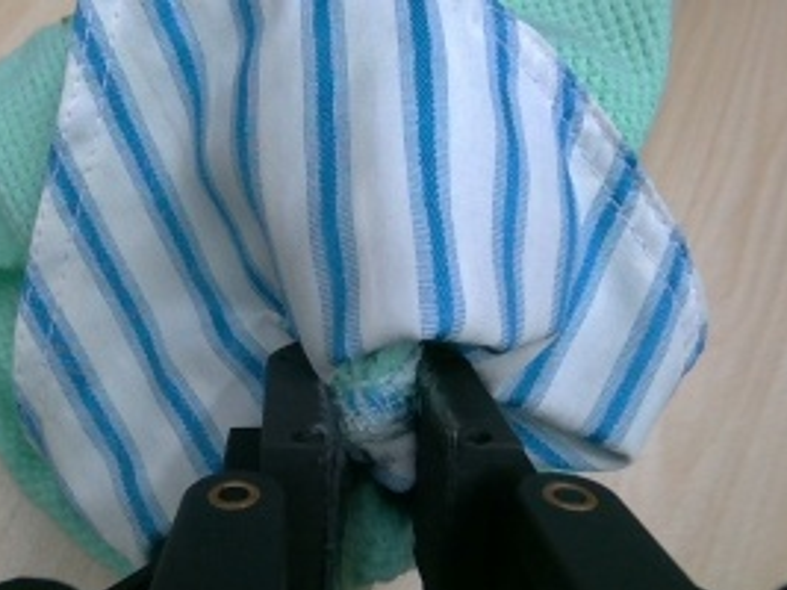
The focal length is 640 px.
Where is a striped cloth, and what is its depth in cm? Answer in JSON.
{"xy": [346, 181], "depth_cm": 8.5}
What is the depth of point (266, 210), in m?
0.089
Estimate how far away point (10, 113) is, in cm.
12.1
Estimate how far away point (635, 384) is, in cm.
9.7
